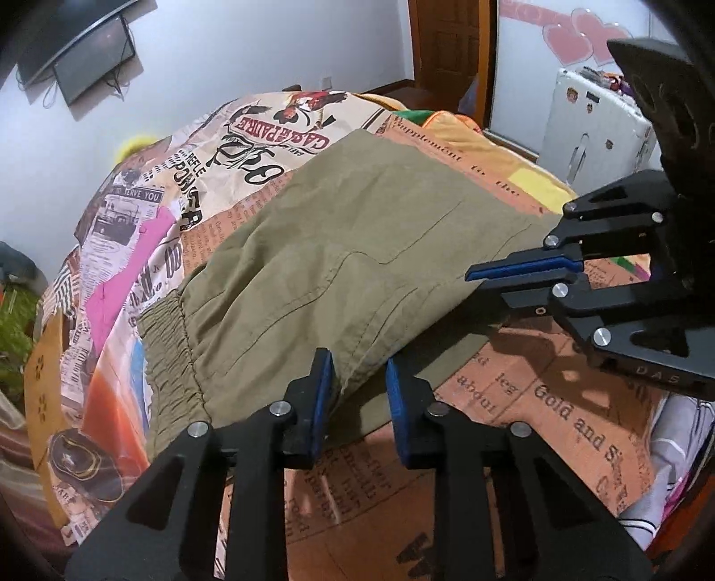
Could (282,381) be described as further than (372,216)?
No

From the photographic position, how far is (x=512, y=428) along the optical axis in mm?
63

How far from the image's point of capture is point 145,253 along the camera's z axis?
31.7cm

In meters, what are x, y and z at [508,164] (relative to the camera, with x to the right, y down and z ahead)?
(0.232, -0.193, 0.351)

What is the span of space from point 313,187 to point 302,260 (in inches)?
5.82

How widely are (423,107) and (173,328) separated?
2.065 m

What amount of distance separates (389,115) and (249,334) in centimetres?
44.9

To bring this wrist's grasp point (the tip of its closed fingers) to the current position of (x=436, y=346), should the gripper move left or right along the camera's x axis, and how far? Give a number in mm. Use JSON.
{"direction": "right", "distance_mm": 43}

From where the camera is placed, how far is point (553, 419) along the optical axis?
102mm

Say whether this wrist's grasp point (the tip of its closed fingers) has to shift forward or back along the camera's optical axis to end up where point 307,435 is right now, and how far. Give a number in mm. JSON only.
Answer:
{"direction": "back", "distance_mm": 61}

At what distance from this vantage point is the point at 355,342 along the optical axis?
144 mm

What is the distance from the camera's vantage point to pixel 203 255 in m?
0.316

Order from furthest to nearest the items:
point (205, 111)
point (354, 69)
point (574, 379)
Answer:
point (354, 69), point (205, 111), point (574, 379)

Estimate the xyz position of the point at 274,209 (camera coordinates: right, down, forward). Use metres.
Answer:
(-0.091, -0.084, 0.277)

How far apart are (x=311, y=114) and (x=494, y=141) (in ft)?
3.731

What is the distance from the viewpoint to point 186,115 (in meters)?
1.025

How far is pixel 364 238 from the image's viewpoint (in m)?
0.227

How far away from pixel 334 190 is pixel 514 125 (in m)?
1.322

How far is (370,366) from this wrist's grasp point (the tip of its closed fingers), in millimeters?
7

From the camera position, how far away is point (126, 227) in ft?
1.443

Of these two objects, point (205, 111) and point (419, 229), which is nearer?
point (419, 229)

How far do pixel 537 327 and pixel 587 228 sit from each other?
0.245 feet

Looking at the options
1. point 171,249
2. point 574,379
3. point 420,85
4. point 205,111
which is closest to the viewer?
point 574,379

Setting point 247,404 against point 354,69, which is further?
point 354,69

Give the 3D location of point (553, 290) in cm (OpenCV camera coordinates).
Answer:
(7.7, 0.1, 9.0)

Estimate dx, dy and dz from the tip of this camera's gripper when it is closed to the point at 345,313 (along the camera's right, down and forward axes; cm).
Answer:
(-0.8, -2.0, 3.1)

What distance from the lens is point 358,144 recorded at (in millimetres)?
359
